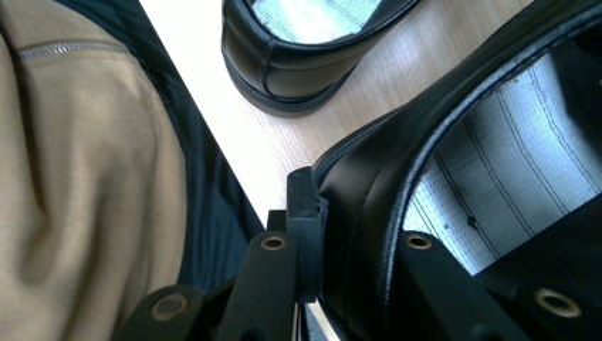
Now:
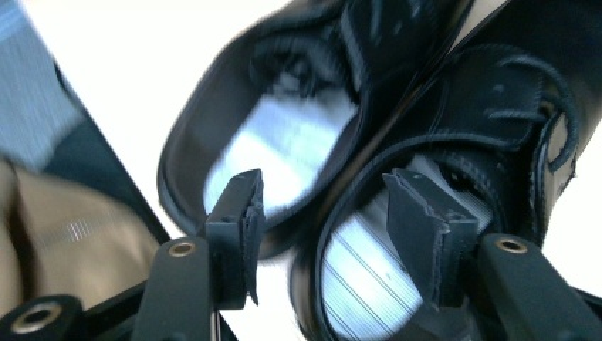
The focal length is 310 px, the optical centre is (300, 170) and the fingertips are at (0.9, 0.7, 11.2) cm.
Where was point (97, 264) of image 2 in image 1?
[94, 89]
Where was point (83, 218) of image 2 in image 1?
[75, 42]
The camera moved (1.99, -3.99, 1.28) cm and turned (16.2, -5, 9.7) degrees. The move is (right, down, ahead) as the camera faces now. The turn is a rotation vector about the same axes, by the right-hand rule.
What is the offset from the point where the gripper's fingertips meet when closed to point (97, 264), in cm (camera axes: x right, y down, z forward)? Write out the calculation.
Same point in image 1: (94, 89)
Lens distortion: small
Corrected for the turn = (94, 89) rotated by (-16.2, 5, -9.7) degrees = (131, 211)
Disparity in y = 211 − 264 = -53 px
Pixels from centre = 211 − 170 = 41 px
Depth = (focal length × move down − pixels from centre × move ahead) / disparity = (310 × (-3.99) − 41 × 1.28) / (-53) = (-1236.9 − 52.48) / (-53) = -1289.38 / (-53) = 24.3 cm
Right of the camera ≈ -16.1 cm
Down from the camera ≈ 7.5 cm
From the fingertips = (right, down, depth) − fingertips = (-16.1, 7.5, 24.3) − (0.9, 0.7, 11.2) = (-17.0, 6.8, 13.1) cm
Would closing now pinch that exact spot? no
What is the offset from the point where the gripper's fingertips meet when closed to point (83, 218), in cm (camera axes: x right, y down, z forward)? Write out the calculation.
Same point in image 1: (75, 42)
Lens distortion: small
Corrected for the turn = (75, 42) rotated by (-16.2, 5, -9.7) degrees = (115, 172)
Disparity in y = 172 − 218 = -46 px
Pixels from centre = 172 − 170 = 2 px
Depth = (focal length × move down − pixels from centre × move ahead) / disparity = (310 × (-3.99) − 2 × 1.28) / (-46) = (-1236.9 − 2.56) / (-46) = -1239.46 / (-46) = 26.9 cm
Right of the camera ≈ -19.1 cm
Down from the camera ≈ 4.2 cm
From the fingertips = (right, down, depth) − fingertips = (-19.1, 4.2, 26.9) − (0.9, 0.7, 11.2) = (-20.0, 3.5, 15.7) cm
Would closing now pinch that exact spot? no
